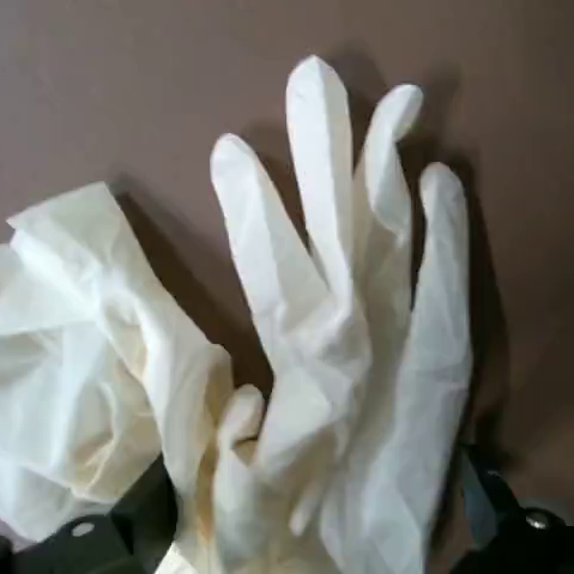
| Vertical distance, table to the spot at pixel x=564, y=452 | 0.0 centimeters |
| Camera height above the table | 14.2 centimeters |
